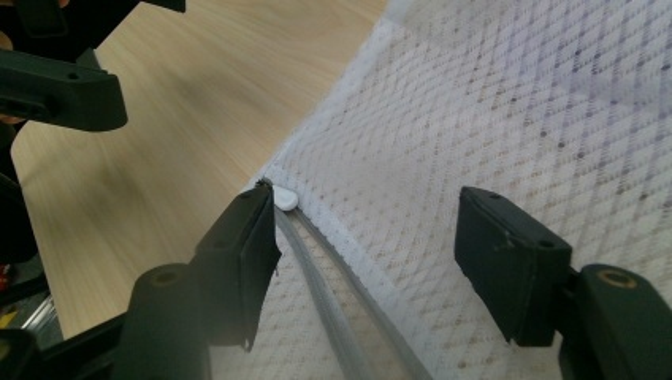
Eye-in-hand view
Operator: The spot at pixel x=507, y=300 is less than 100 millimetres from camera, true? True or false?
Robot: true
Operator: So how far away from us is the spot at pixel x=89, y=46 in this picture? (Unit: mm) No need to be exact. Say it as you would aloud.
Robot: three hundred fifty-one millimetres
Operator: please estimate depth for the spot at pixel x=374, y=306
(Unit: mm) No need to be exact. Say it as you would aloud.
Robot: one hundred forty-one millimetres
